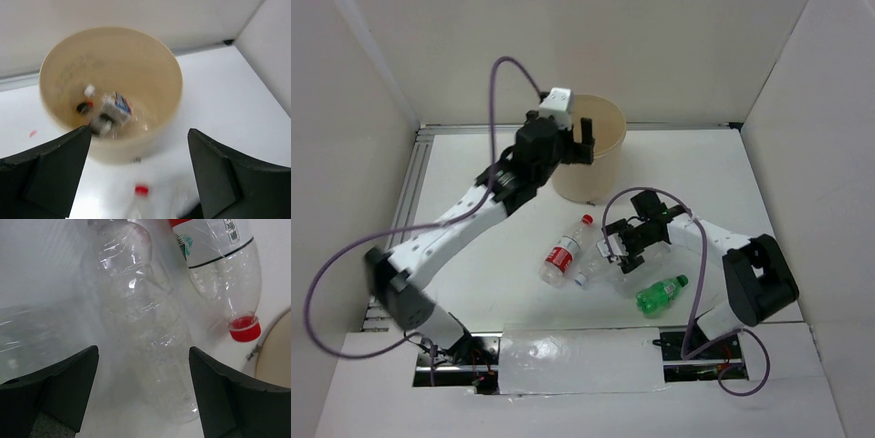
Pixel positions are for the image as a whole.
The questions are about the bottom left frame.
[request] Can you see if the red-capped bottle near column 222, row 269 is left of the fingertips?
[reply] no
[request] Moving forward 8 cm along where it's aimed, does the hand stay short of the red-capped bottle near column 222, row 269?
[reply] no
